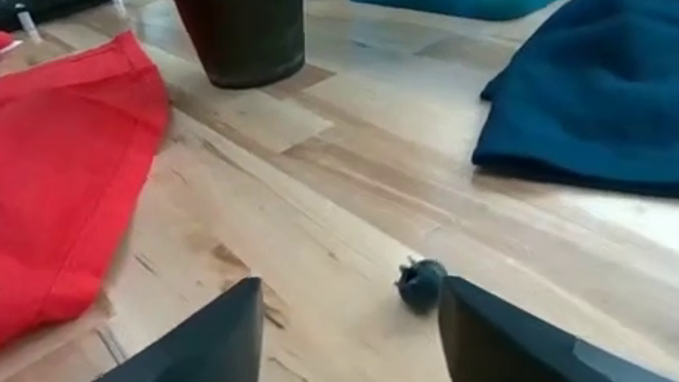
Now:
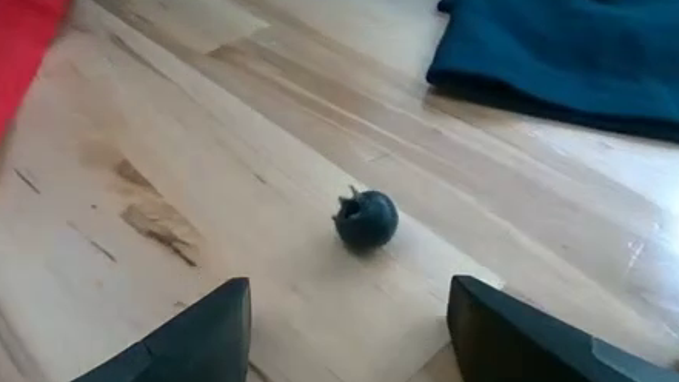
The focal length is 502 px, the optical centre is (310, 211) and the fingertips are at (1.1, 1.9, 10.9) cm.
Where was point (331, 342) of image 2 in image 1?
out of view
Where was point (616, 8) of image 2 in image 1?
[643, 84]
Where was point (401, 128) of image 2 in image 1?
[451, 205]
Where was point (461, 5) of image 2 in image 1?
[499, 93]
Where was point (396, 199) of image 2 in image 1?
[448, 265]
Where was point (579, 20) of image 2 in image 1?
[610, 98]
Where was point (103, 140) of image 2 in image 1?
[202, 229]
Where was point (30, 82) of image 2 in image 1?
[142, 186]
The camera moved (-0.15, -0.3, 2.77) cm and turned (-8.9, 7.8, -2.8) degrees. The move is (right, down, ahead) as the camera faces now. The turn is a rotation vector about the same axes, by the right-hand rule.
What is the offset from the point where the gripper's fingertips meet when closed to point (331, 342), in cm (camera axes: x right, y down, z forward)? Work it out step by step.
Match in image 1: out of view, so can't triangulate
Depth: about 10.8 cm
Right of the camera = (x - centre x) * depth / focal length = (331 - 310) * 10.8 / 502 = 0.5 cm
Down from the camera = (y - centre y) * depth / focal length = (342 - 211) * 10.8 / 502 = 2.8 cm
From the fingertips = (right, down, depth) - fingertips = (0.5, 2.8, 10.8) - (1.1, 1.9, 10.9) = (-0.6, 0.9, -0.1) cm
Is that point where the fingertips would close? yes
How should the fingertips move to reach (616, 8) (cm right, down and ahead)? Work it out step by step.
Match in image 1: (643, 84)
Lens distortion: small
With the camera's turn undone = (643, 84) rotated by (8.9, -7.8, 2.8) degrees = (573, 25)
Shift in x = 573 - 616 = -43 px
Pixels from centre = 573 - 310 = 263 px
Depth = (focal length * move right - pixels from centre * move ahead) / shift = (502 * (-0.15) - 263 * 2.77) / (-43) = (-75.3 - 728.51) / (-43) = -803.81 / (-43) = 18.7 cm
Right of the camera: about 11.6 cm
Down from the camera: about -7.7 cm
From the fingertips = (right, down, depth) - fingertips = (11.6, -7.7, 18.7) - (1.1, 1.9, 10.9) = (10.5, -9.6, 7.8) cm
Is that point where the fingertips would close? no
